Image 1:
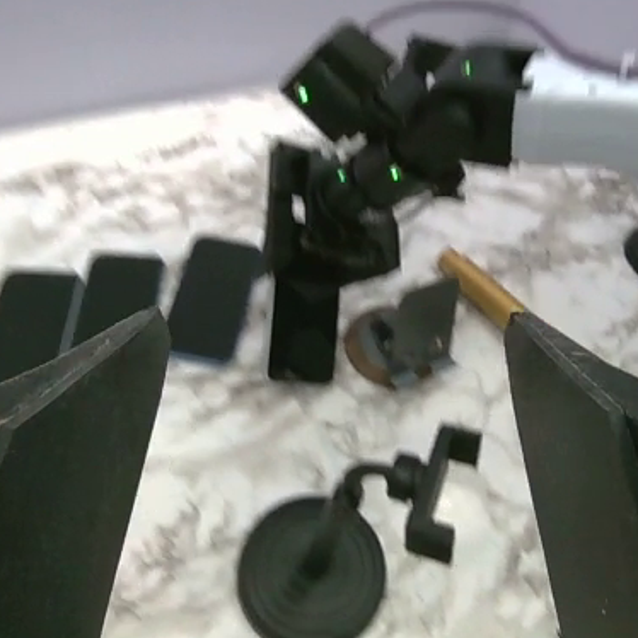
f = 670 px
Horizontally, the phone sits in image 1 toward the left.
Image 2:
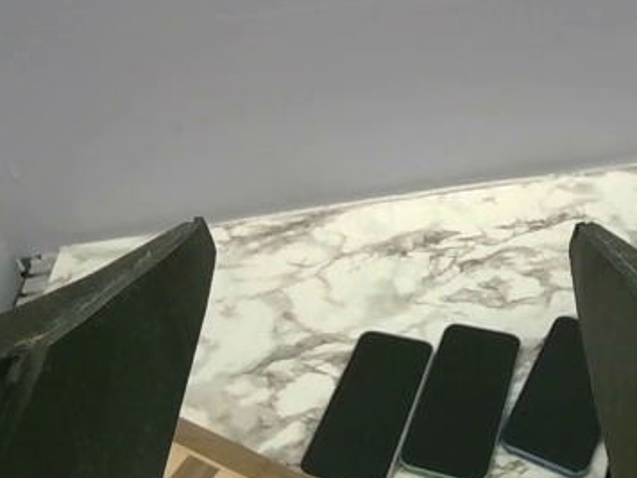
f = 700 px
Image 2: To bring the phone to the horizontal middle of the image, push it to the left.
